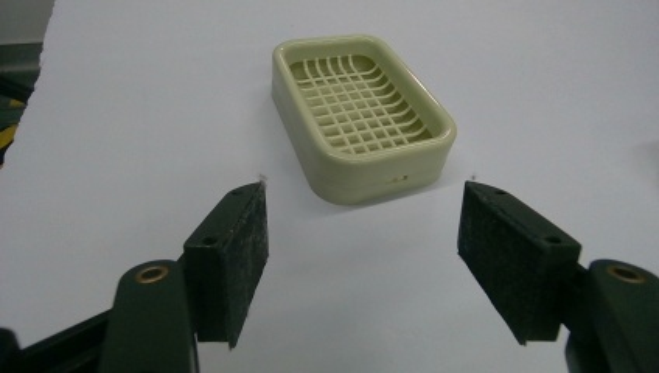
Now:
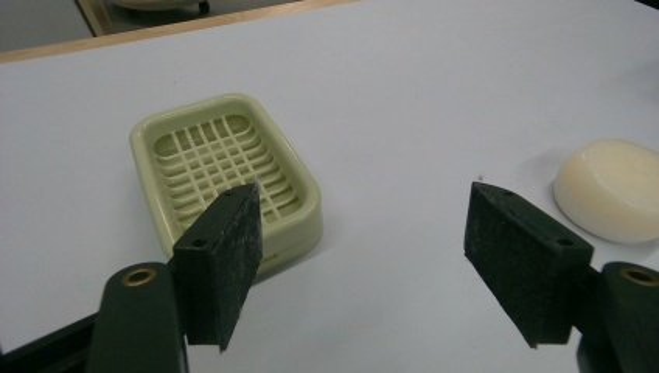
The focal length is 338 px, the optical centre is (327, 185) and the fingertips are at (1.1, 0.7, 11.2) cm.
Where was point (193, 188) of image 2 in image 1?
[327, 111]
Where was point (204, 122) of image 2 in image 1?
[332, 56]
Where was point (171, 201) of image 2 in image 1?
[314, 118]
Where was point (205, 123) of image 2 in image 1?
[334, 58]
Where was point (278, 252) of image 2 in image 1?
[408, 175]
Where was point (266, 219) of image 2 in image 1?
[394, 147]
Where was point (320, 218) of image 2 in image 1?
[447, 154]
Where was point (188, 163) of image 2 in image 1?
[320, 90]
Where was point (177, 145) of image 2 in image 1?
[308, 72]
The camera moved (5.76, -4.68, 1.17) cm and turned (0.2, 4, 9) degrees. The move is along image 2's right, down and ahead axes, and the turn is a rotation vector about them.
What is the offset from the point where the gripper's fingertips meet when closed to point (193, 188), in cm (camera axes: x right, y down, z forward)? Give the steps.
Match in image 1: (327, 111)
Lens distortion: small
Corrected for the turn = (327, 111) rotated by (-0.2, -4, -9) degrees = (292, 115)
Parallax in x = 292 - 193 = 99 px
Pixels from centre = 292 - 327 = -35 px
Depth = (focal length · move right - pixels from centre · move ahead) / parallax = (338 · 5.76 - (-35) · 1.17) / 99 = (1946.88 - (-40.95)) / 99 = 1987.83 / 99 = 20.1 cm
Right of the camera = (x - centre x) · depth / focal length = (193 - 327) · 20.1 / 338 = -8.0 cm
Down from the camera = (y - centre y) · depth / focal length = (188 - 185) · 20.1 / 338 = 0.2 cm
From the fingertips = (right, down, depth) - fingertips = (-8.0, 0.2, 20.1) - (1.1, 0.7, 11.2) = (-9.1, -0.5, 8.9) cm
Between the fingers? no
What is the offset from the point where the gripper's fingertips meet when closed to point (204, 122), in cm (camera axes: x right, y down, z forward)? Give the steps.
Match in image 1: (332, 56)
Lens distortion: small
Corrected for the turn = (332, 56) rotated by (-0.2, -4, -9) degrees = (288, 60)
Parallax in x = 288 - 204 = 84 px
Pixels from centre = 288 - 327 = -39 px
Depth = (focal length · move right - pixels from centre · move ahead) / parallax = (338 · 5.76 - (-39) · 1.17) / 84 = (1946.88 - (-45.63)) / 84 = 1992.51 / 84 = 23.7 cm
Right of the camera ≈ -8.8 cm
Down from the camera ≈ -4.5 cm
From the fingertips = (right, down, depth) - fingertips = (-8.8, -4.5, 23.7) - (1.1, 0.7, 11.2) = (-9.9, -5.2, 12.5) cm
Between the fingers? no
